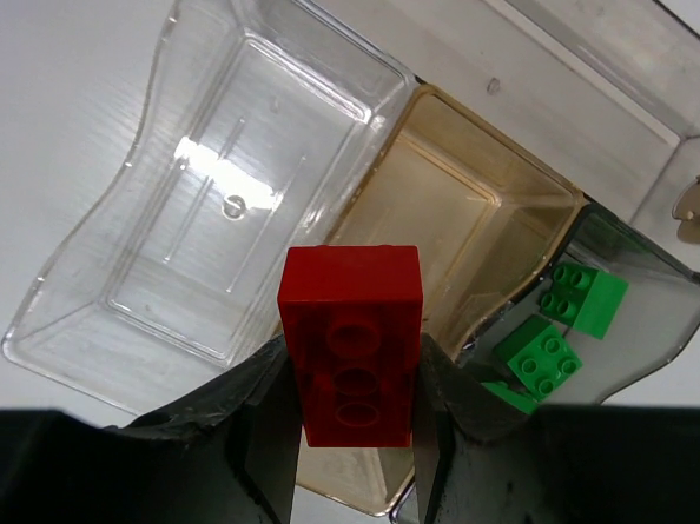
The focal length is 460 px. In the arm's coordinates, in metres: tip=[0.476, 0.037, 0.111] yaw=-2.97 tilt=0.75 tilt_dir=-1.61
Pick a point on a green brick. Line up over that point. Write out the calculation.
Green brick: at (582, 299)
Where the gripper would land: (358, 338)
Offset right in the image: about 0.120 m
Offset up in the image: about -0.001 m
Image right, in the arm's axes = (cos(yaw), sin(yaw)) = (cos(-2.97), sin(-2.97)) = (-0.985, -0.171)
Image up, in the arm's axes = (-sin(yaw), cos(yaw)) = (0.171, -0.985)
Move = offset right * image right + offset up * image up = 0.120 * (-0.985, -0.171) + (-0.001) * (0.171, -0.985) = (-0.118, -0.020) m
New position = tip + move = (0.476, 0.037) + (-0.118, -0.020) = (0.358, 0.017) m
Distance to move = sqrt((-0.118)^2 + (-0.020)^2) = 0.120 m
Lined up before the move (within 0.02 m)? 0.120 >= 0.02, so no
